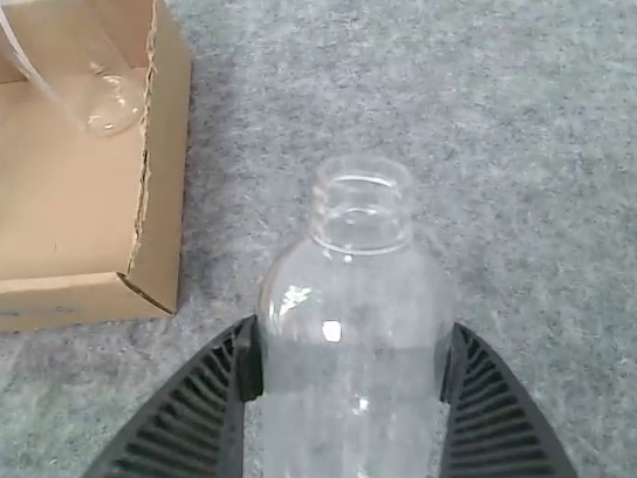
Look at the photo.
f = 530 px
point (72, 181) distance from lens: 31 centimeters
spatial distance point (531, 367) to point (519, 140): 13 centimeters
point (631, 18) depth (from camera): 32 centimeters
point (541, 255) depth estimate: 25 centimeters
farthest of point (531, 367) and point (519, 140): Point (519, 140)
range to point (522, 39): 32 centimeters
